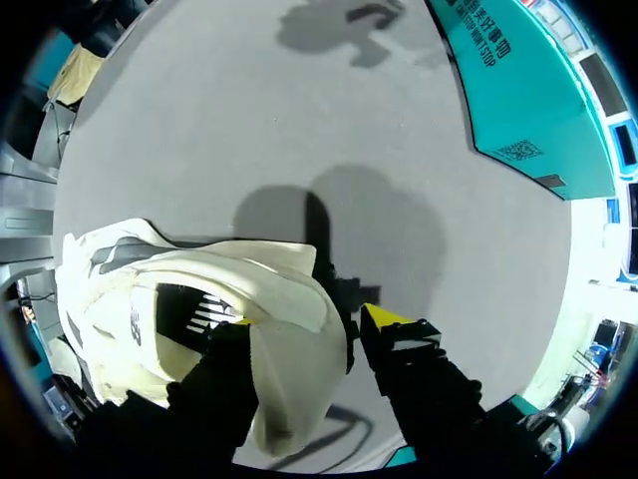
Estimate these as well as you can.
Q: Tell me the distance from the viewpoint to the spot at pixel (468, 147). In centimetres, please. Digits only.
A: 16.5
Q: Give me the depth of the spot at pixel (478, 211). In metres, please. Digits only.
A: 0.165
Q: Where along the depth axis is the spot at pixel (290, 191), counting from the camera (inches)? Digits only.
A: 6.0
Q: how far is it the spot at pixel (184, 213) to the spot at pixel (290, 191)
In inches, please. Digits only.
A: 3.6
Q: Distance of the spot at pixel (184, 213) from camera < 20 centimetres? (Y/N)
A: Y
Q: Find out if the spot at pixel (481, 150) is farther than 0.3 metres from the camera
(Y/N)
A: N
